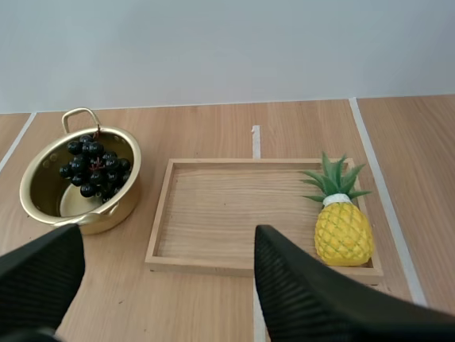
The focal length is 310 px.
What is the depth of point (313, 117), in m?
0.512
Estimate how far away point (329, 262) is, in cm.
32.4
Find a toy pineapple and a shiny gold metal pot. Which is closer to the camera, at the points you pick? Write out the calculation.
Toy pineapple: pixel (345, 242), depth ≈ 30.6 cm
Shiny gold metal pot: pixel (52, 200), depth ≈ 44.9 cm
Comparison: 30.6 < 44.9
Answer: toy pineapple
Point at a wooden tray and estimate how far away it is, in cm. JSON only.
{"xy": [214, 200], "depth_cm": 42.4}
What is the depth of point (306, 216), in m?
0.389
